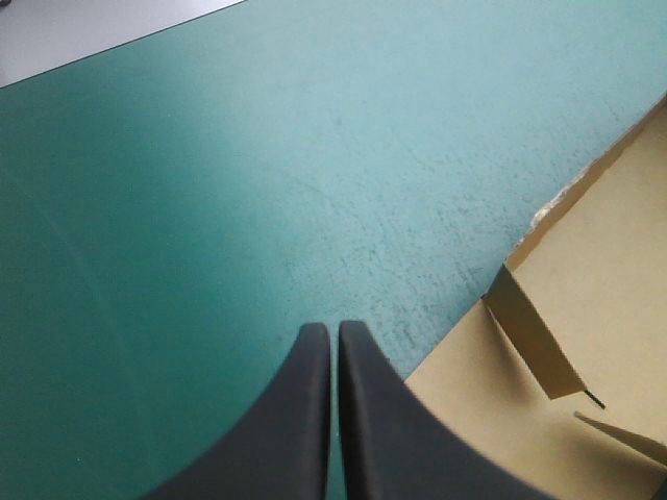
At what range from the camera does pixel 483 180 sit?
0.464 m

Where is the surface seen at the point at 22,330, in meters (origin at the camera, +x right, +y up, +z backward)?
(-0.259, -0.090, -0.439)

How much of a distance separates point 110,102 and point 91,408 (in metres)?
0.294

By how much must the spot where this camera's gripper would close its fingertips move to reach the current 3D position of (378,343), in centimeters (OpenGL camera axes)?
(3.8, -6.4, -29.6)

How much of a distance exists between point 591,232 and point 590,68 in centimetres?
18.0

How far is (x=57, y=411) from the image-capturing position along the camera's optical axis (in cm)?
41.2

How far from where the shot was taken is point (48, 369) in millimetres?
425

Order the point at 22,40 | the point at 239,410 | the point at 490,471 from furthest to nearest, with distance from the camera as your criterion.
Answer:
1. the point at 22,40
2. the point at 239,410
3. the point at 490,471

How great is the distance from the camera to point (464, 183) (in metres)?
0.464

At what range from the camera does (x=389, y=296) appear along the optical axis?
430 mm

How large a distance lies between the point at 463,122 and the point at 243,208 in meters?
0.222

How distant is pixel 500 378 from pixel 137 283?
1.008ft

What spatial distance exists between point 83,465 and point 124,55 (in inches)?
15.45

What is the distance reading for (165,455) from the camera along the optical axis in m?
0.395

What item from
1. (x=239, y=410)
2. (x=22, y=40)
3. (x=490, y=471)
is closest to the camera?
(x=490, y=471)

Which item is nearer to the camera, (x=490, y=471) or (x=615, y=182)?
(x=490, y=471)

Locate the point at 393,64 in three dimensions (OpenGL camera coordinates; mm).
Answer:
(64, 162, -519)

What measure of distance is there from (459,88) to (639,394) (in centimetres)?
30.2

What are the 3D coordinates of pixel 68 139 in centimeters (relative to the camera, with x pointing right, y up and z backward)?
(-25.6, 8.4, -51.1)

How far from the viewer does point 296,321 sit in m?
0.427

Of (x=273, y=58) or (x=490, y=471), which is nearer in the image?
(x=490, y=471)

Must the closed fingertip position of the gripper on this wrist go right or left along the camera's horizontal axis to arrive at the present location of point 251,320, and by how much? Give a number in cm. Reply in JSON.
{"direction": "left", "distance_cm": 6.6}

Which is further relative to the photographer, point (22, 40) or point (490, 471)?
point (22, 40)

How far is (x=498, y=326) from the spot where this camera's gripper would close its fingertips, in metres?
0.318

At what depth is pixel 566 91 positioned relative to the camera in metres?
0.493

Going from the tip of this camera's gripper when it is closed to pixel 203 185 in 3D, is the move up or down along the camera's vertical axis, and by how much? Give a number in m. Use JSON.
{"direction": "up", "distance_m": 0.068}

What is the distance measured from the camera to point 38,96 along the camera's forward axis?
1.748 ft
